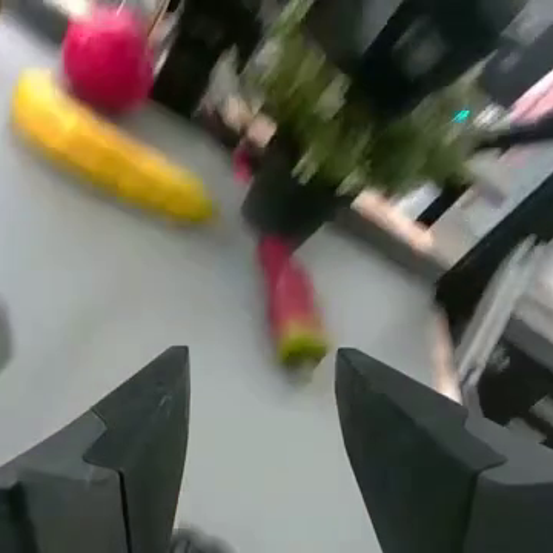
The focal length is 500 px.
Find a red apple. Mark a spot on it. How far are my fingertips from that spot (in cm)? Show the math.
Where the fingertips would meet: pixel (265, 368), depth ≈ 11.0 cm
Red apple: pixel (108, 57), depth ≈ 40.2 cm
Ahead = object depth - fingertip depth = 40.2 - 11.0 = 29.2 cm
Right of the fingertips ≈ -10.0 cm
Down from the fingertips ≈ -20.1 cm
Straight-line distance = √(ahead² + right² + down²) = √(29.2² + (-10.0)² + (-20.1)²) = 36.8 cm
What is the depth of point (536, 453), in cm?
6.2
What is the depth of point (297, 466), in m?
0.271
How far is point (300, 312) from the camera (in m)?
0.326
